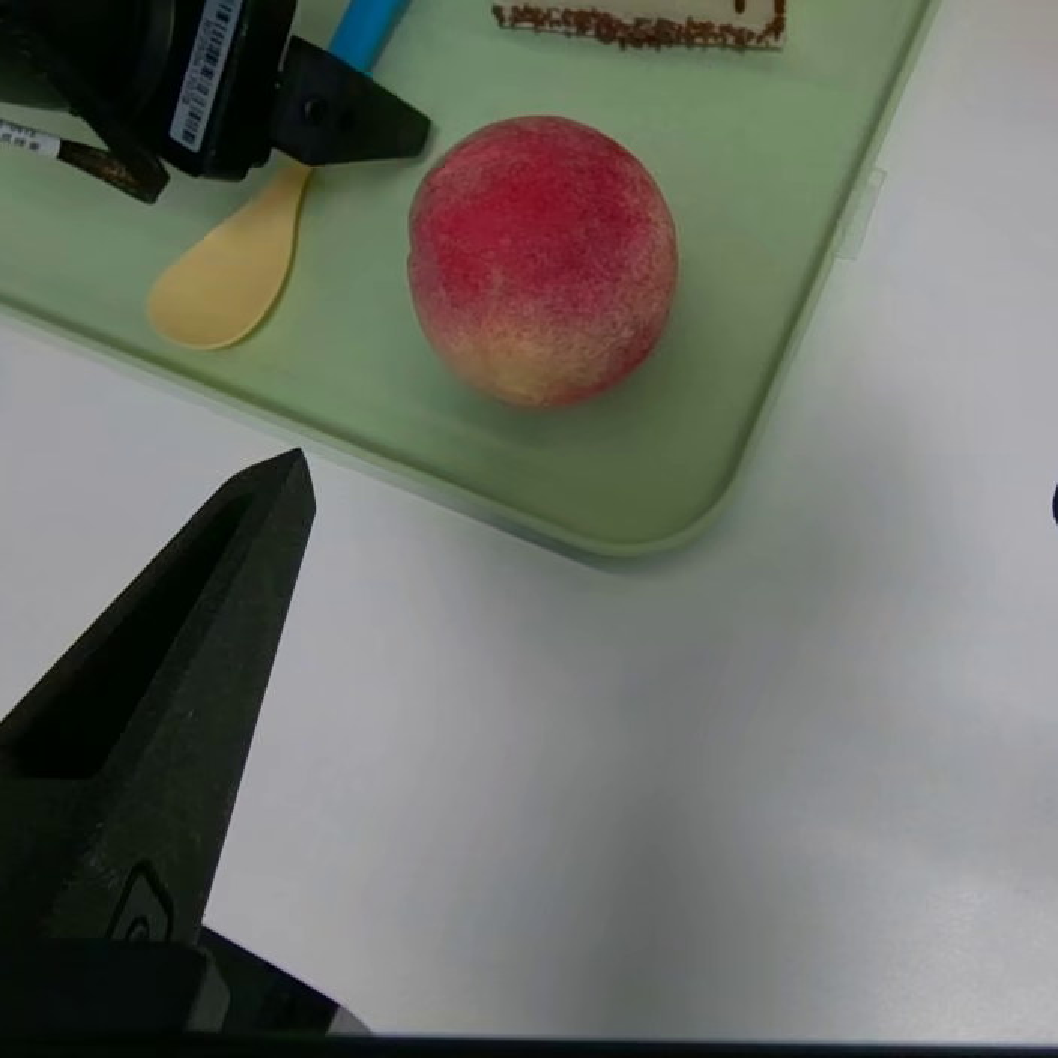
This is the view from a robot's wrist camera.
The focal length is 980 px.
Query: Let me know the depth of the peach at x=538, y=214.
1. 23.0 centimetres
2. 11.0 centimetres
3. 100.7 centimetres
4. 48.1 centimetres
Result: 1. 23.0 centimetres
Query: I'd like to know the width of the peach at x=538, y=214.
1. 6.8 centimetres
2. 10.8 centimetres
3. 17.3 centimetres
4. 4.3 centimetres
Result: 1. 6.8 centimetres
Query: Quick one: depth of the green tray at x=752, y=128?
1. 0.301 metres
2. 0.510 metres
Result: 1. 0.301 metres
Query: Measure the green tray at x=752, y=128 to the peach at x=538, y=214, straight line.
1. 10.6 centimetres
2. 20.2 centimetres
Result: 1. 10.6 centimetres
